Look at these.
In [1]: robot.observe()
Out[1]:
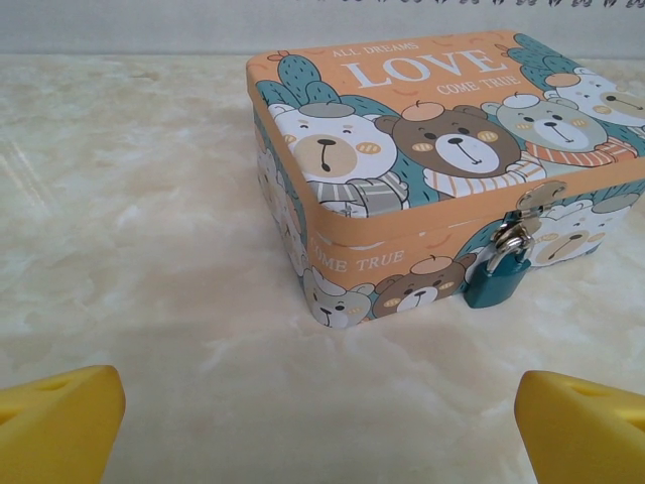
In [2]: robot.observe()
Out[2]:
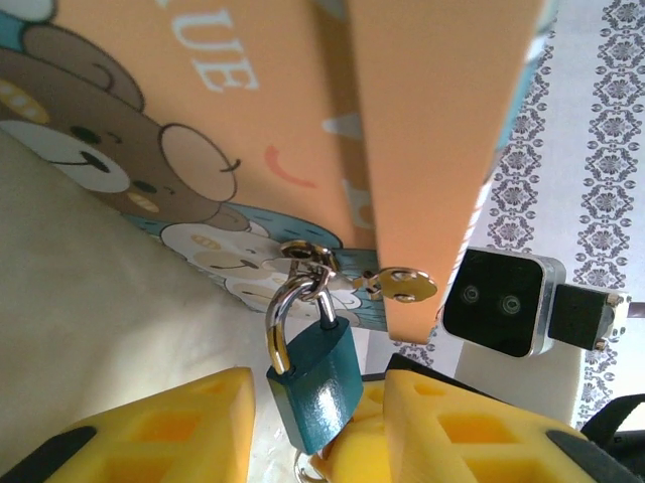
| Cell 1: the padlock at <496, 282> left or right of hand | right |
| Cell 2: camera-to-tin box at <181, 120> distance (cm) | 5.4 |
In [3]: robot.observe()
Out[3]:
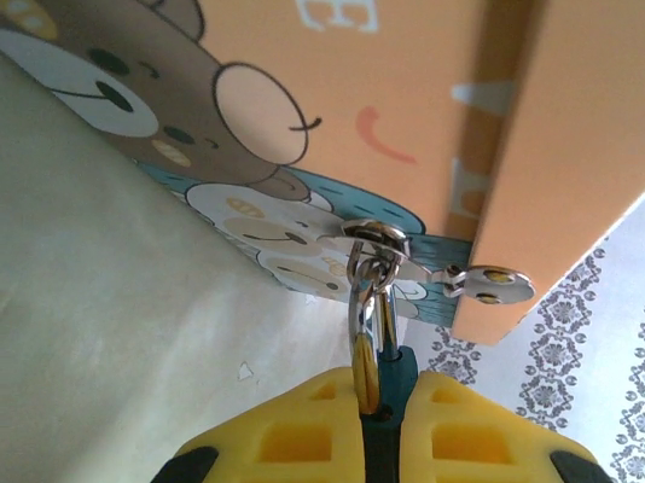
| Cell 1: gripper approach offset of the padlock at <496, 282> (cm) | 8.3 |
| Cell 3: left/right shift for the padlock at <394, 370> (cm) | right: 0.2 |
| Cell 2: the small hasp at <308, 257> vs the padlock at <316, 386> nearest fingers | padlock |
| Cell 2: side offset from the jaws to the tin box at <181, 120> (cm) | left: 1.9 |
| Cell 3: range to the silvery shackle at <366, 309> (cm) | 7.7 |
